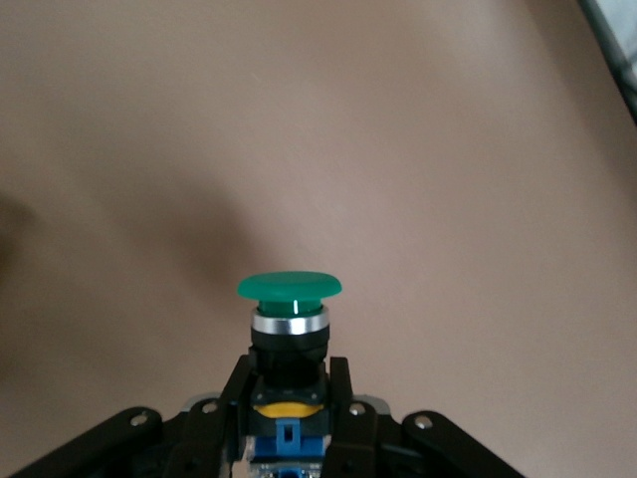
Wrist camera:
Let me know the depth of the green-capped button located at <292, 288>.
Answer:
13.1 centimeters.
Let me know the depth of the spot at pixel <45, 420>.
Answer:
31.6 centimeters.
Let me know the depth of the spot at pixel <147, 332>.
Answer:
32.0 centimeters.
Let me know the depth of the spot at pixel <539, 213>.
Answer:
35.7 centimeters.
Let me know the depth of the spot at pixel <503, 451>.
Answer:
37.7 centimeters.
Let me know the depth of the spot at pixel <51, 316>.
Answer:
30.8 centimeters.
